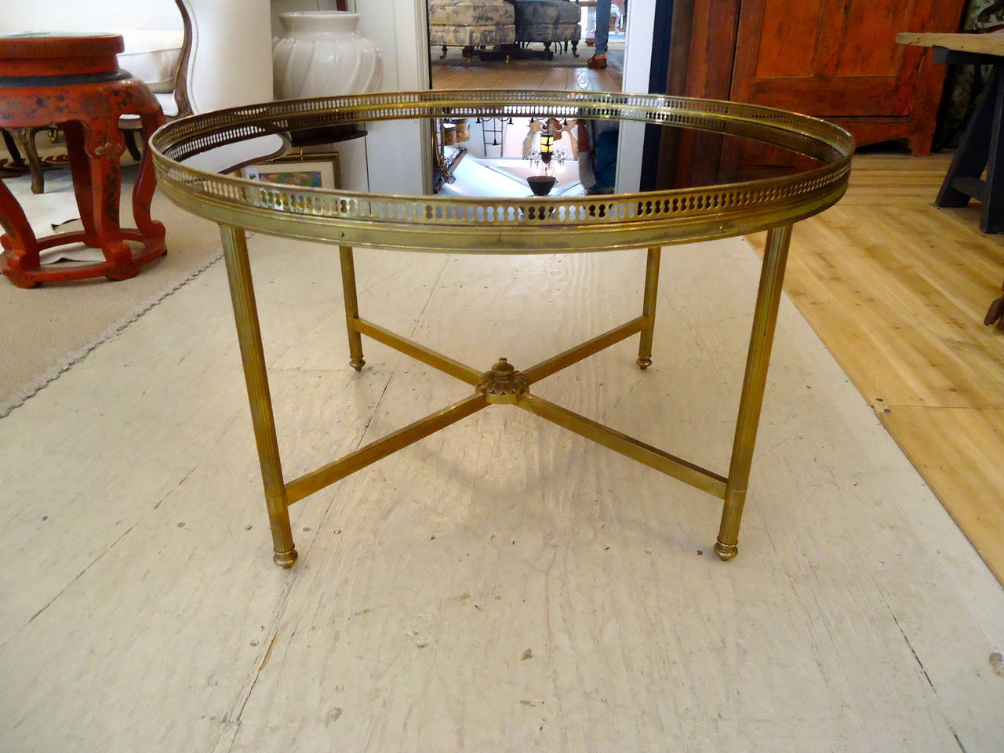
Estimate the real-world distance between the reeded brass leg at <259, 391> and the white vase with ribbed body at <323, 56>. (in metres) Best guess: 1.80 metres.
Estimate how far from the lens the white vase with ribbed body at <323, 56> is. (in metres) 2.88 metres, roughly.
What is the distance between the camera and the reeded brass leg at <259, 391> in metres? It's about 1.31 metres away.
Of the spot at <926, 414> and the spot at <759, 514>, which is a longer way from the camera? The spot at <926, 414> is further.
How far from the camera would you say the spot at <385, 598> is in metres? Maybe 1.34 metres.
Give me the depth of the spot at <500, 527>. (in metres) That's 1.47 metres.
